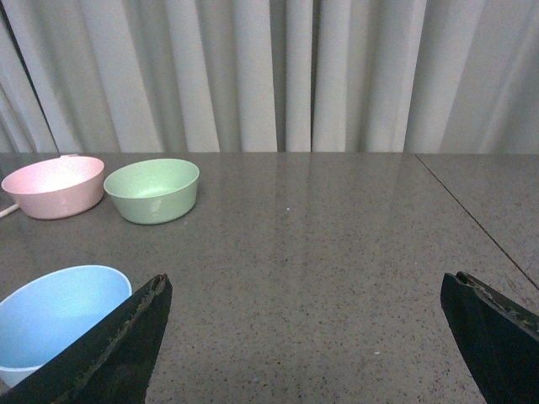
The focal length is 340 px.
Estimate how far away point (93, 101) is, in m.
0.603
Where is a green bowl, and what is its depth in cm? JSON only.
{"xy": [165, 198], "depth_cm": 38.8}
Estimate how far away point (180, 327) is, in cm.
27.6
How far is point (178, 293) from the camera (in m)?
0.311
